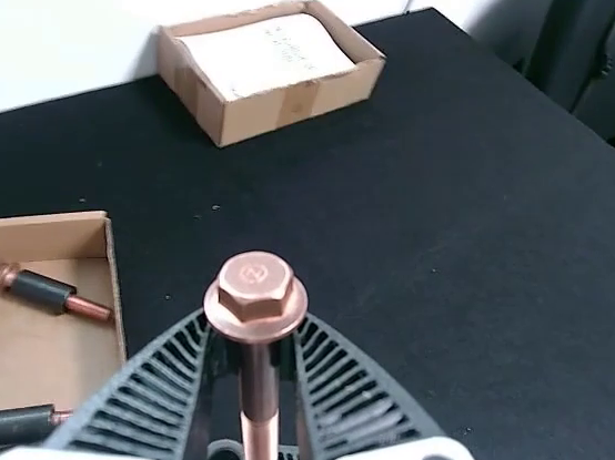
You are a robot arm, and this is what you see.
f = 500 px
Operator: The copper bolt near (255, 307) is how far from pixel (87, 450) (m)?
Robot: roughly 0.043 metres
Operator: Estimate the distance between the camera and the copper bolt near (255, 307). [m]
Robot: roughly 0.111 metres
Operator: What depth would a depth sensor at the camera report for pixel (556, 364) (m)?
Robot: roughly 0.396 metres
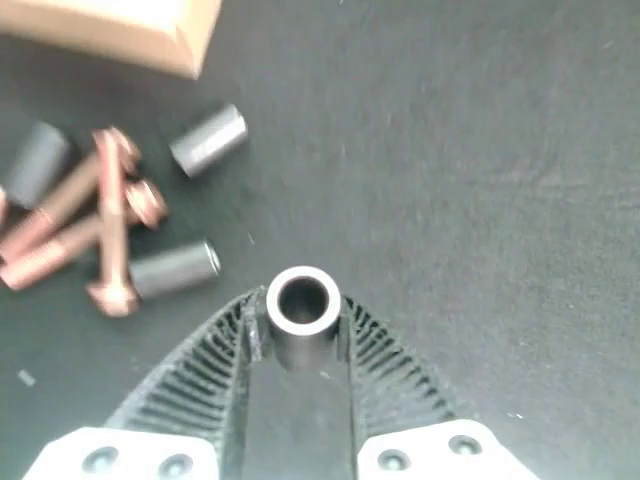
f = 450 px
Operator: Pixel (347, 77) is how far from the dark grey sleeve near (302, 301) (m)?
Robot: roughly 0.135 metres
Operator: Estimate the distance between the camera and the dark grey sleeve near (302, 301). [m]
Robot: roughly 0.129 metres
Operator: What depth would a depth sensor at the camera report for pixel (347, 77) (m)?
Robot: roughly 0.222 metres
